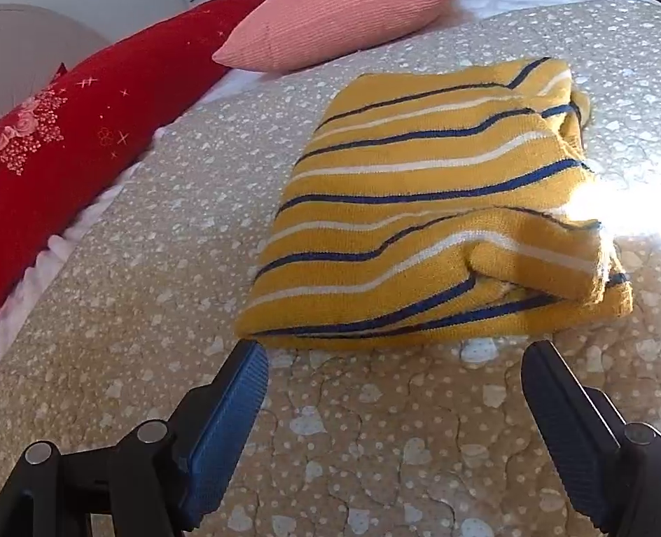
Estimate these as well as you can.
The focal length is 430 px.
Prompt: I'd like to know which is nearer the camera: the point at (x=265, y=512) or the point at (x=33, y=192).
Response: the point at (x=265, y=512)

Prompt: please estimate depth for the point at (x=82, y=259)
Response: approximately 0.471 metres

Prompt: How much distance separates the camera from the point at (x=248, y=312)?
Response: approximately 0.230 metres

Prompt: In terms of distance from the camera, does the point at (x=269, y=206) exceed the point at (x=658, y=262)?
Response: yes

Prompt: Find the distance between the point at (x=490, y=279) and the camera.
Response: approximately 0.178 metres

